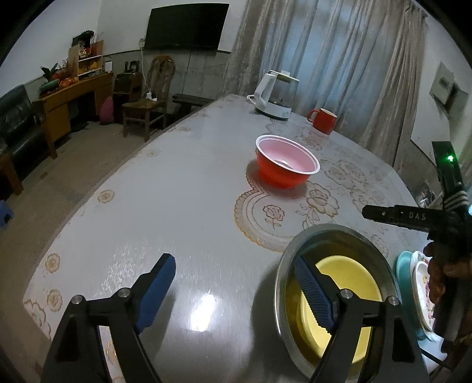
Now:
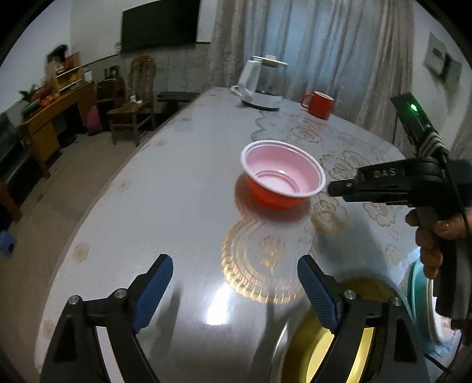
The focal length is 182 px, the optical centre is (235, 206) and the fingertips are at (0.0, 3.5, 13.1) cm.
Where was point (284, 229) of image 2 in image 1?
[284, 202]
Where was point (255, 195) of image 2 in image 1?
[262, 174]
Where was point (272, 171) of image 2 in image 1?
[277, 161]
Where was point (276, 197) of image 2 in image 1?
[280, 174]
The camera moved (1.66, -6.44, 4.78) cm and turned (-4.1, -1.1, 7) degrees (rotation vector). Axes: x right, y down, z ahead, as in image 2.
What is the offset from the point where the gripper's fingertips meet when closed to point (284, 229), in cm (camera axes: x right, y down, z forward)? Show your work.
Match in image 1: (284, 202)
Lens distortion: small
Corrected for the turn = (284, 202) rotated by (4.1, 1.1, -7) degrees = (286, 183)
Parallax in y = 183 - 229 = -46 px
Pixels from centre = 183 - 206 = -23 px
Depth = (focal length × move down - pixels from centre × move ahead) / parallax = (182 × (-6.44) - (-23) × 4.78) / (-46) = (-1172.08 - (-109.94)) / (-46) = -1062.14 / (-46) = 23.1 cm
Right of the camera ≈ 6.4 cm
Down from the camera ≈ 3.0 cm
Offset = (right, down, depth) - fingertips = (6.4, 3.0, 23.1) - (0.0, 3.5, 13.1) = (6.4, -0.5, 10.0) cm
Between the fingers? no
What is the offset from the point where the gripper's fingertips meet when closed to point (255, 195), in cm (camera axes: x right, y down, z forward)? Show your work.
Match in image 1: (262, 174)
Lens distortion: small
Corrected for the turn = (262, 174) rotated by (4.1, 1.1, -7) degrees = (261, 157)
Parallax in y = 157 - 195 = -38 px
Pixels from centre = 157 - 206 = -49 px
Depth = (focal length × move down - pixels from centre × move ahead) / parallax = (182 × (-6.44) - (-49) × 4.78) / (-38) = (-1172.08 - (-234.22)) / (-38) = -937.86 / (-38) = 24.7 cm
Right of the camera = (x - centre x) × depth / focal length = (255 - 235) × 24.7 / 182 = 2.7 cm
Down from the camera = (y - centre y) × depth / focal length = (195 - 206) × 24.7 / 182 = -1.5 cm
Offset = (right, down, depth) - fingertips = (2.7, -1.5, 24.7) - (0.0, 3.5, 13.1) = (2.7, -5.0, 11.6) cm
Between the fingers? no
